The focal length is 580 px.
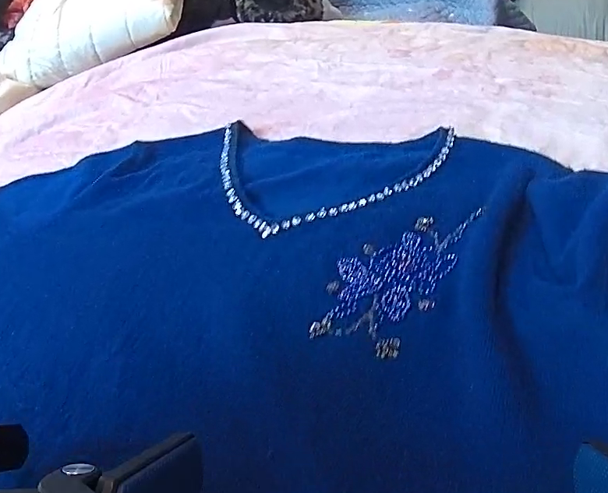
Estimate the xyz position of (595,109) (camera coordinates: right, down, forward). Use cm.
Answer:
(23.6, -11.9, 42.8)

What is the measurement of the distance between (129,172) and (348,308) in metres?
0.254

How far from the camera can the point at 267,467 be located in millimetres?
202

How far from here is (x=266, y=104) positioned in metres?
0.525

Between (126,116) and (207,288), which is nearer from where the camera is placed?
(207,288)

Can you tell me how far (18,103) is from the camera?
801mm

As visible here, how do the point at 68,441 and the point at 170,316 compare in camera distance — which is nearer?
the point at 68,441

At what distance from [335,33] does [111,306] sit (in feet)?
1.795

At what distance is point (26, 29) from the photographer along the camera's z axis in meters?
0.831

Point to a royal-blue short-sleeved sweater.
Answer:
(217, 343)

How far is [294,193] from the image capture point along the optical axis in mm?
361

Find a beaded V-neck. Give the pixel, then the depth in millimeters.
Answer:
[273, 225], 335 millimeters

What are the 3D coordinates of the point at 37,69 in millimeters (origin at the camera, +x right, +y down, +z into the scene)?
(-425, -281, 816)

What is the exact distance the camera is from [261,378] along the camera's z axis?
240 millimetres

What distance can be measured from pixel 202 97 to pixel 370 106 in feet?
0.608

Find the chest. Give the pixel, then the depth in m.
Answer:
(396, 280), 0.274 m

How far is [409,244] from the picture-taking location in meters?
0.297

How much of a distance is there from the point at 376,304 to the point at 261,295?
58 millimetres

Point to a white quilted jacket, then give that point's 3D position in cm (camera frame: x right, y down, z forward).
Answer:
(92,15), at (-33.3, -35.5, 80.2)

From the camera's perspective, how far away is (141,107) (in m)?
0.582

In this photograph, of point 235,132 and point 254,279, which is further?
point 235,132
